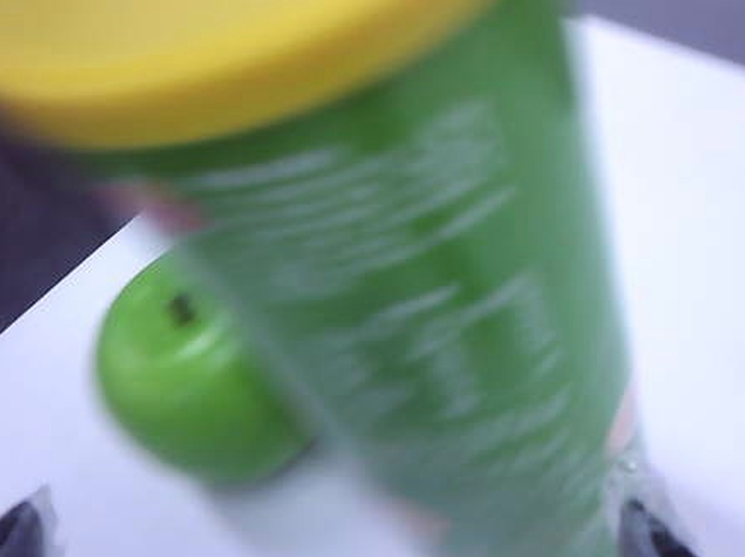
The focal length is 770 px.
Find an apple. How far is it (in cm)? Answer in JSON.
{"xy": [183, 387], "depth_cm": 23.0}
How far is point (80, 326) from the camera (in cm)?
34.8
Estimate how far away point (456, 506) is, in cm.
13.3
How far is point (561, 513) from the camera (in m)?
0.144
